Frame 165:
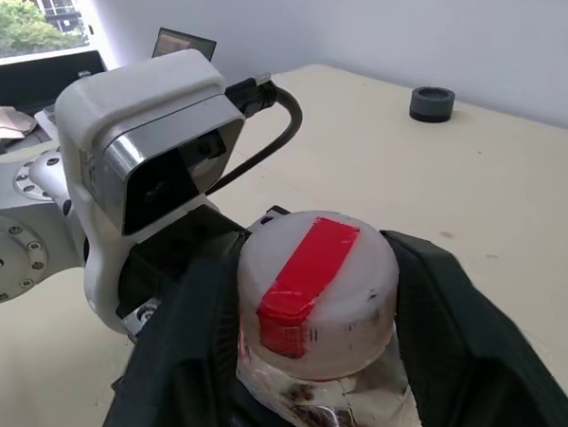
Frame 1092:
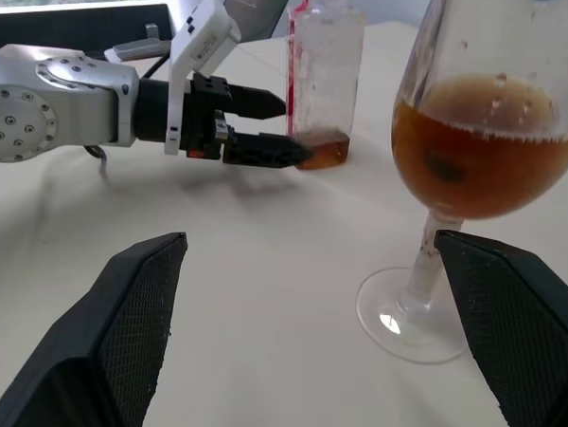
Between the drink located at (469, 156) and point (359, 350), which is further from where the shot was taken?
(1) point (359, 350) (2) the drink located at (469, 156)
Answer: (1)
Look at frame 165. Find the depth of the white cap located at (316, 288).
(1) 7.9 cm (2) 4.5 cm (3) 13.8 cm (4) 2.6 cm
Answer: (1)
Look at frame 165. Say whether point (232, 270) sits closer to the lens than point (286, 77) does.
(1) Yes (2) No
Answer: (1)
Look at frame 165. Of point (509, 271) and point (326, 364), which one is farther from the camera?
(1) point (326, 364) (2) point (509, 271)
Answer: (2)
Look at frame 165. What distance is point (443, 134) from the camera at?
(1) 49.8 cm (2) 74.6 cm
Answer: (1)
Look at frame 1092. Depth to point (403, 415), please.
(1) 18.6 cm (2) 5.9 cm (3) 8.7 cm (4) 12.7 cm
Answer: (1)
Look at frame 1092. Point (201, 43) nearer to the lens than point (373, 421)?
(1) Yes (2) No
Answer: (2)
